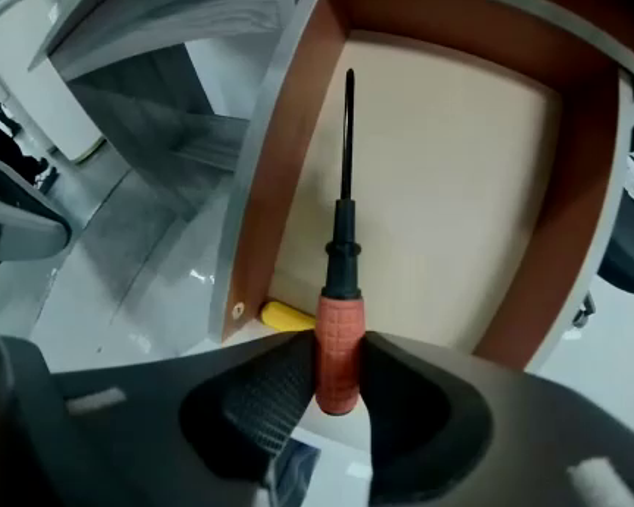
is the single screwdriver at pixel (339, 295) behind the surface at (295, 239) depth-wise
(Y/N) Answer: N.
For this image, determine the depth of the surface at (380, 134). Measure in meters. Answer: 0.132
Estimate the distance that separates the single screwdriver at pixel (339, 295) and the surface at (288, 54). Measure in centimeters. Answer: 12.6
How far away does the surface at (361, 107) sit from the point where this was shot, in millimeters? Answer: 130
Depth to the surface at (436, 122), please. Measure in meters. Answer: 0.118
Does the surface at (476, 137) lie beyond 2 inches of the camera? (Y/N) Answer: Y.
